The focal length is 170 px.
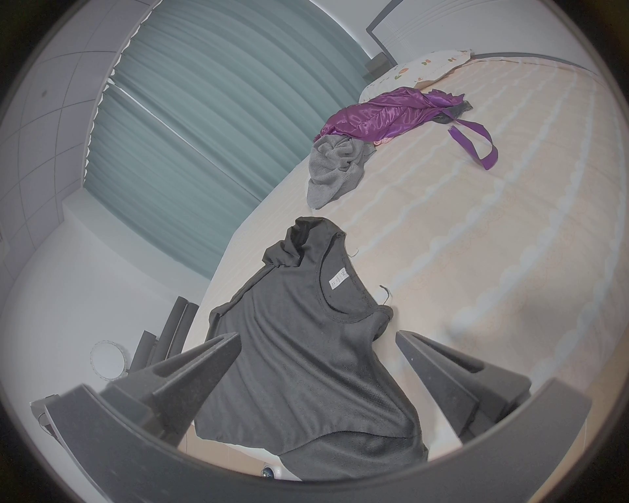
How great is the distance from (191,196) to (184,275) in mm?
1242

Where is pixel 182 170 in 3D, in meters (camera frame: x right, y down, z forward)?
(-1.384, -0.842, 1.394)

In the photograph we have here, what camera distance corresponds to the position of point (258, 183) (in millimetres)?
1594

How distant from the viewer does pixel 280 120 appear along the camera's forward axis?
4.063 ft

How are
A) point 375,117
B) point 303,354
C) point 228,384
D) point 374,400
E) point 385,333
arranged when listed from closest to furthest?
point 374,400
point 385,333
point 303,354
point 228,384
point 375,117

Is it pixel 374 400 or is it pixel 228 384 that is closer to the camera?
pixel 374 400

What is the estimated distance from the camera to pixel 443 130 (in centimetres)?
24.4

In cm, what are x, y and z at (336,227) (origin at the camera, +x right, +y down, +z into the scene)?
(4.1, -4.5, 31.3)

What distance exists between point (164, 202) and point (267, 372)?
232.4cm

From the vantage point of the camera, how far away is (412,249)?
185 mm

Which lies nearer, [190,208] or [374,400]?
[374,400]

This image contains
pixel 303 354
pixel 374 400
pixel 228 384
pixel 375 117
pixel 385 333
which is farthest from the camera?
pixel 375 117

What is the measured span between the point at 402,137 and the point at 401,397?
1.618ft

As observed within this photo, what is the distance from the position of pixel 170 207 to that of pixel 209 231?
1.885ft

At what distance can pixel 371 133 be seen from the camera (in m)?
0.385

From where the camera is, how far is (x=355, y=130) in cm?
37.7

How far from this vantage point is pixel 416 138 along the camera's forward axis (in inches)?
11.73

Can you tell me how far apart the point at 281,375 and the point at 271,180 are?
5.523 feet

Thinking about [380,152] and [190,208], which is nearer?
[380,152]

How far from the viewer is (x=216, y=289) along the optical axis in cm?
80.4

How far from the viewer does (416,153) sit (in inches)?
10.73

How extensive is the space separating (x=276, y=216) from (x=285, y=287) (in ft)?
1.439

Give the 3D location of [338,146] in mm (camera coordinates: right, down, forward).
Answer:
(59, -258, 375)
